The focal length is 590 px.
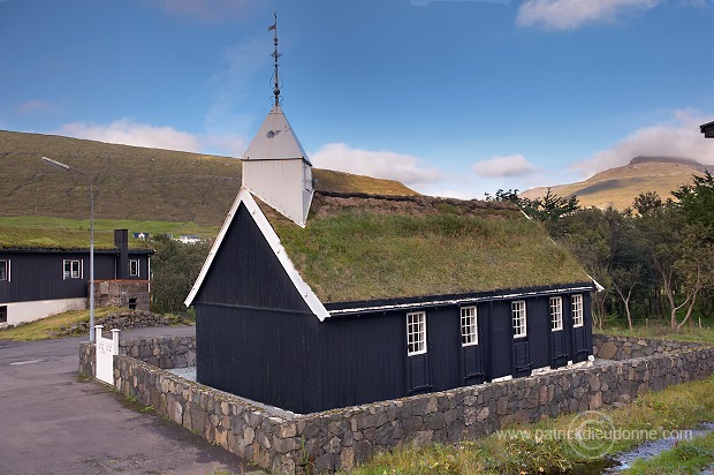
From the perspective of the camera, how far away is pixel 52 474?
456 inches

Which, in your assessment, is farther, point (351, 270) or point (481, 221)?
point (481, 221)

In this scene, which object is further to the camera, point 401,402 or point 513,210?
point 513,210

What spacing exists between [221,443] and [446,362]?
731 centimetres

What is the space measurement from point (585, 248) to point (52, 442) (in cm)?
3811

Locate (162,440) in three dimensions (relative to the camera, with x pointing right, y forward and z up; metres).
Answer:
(-4.50, 13.73, -4.71)

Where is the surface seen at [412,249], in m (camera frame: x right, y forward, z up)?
(1.80, 19.08, -0.39)

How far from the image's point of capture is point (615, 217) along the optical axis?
5738cm

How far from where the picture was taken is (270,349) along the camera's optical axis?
16562mm

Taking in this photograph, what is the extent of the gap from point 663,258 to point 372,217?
109ft

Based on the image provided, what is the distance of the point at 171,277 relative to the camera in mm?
51656

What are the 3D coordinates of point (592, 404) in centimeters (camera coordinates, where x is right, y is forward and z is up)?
(677, 1703, -479)

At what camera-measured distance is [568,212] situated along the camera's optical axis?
63562 mm

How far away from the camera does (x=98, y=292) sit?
4028 centimetres

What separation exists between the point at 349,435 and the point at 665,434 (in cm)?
846

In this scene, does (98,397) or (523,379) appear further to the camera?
(98,397)

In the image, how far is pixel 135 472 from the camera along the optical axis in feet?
38.4

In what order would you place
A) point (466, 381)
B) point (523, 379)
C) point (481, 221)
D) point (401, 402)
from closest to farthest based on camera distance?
1. point (401, 402)
2. point (523, 379)
3. point (466, 381)
4. point (481, 221)

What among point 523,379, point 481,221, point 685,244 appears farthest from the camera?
point 685,244

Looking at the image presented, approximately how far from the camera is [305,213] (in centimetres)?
1775

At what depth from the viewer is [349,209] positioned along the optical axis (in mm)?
19469

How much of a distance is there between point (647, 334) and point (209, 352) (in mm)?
26200

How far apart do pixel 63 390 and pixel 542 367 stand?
647 inches
